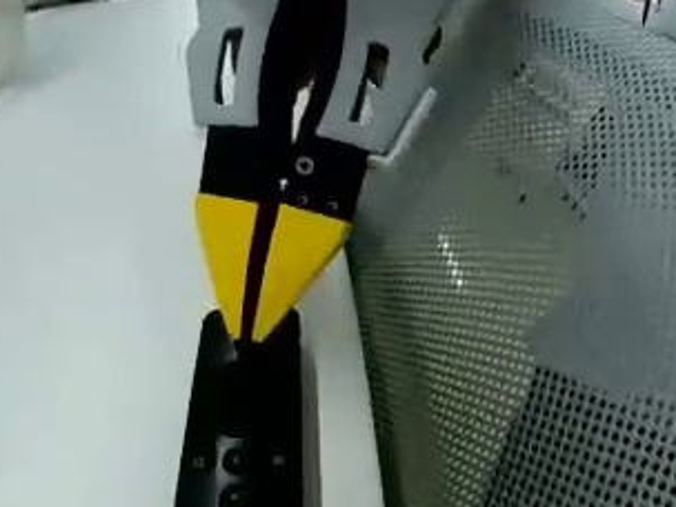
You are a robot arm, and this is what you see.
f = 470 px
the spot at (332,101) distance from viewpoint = 132 millimetres
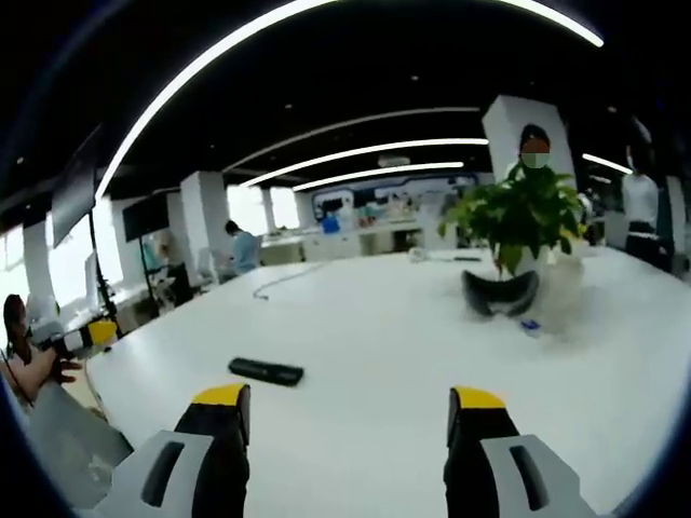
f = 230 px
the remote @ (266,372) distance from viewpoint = 326 millimetres
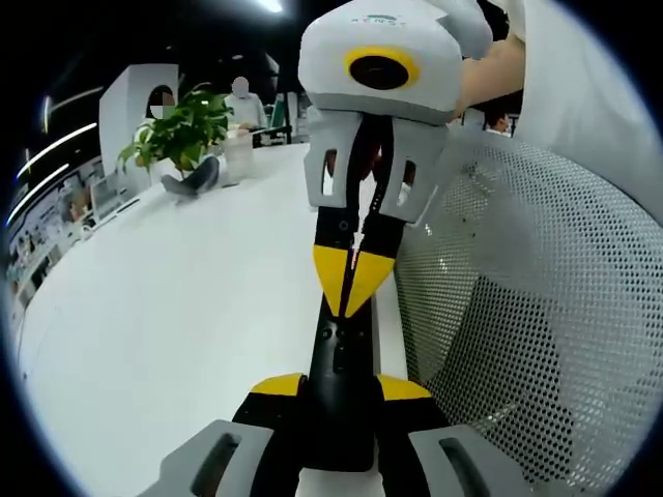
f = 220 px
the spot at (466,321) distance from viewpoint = 154 millimetres
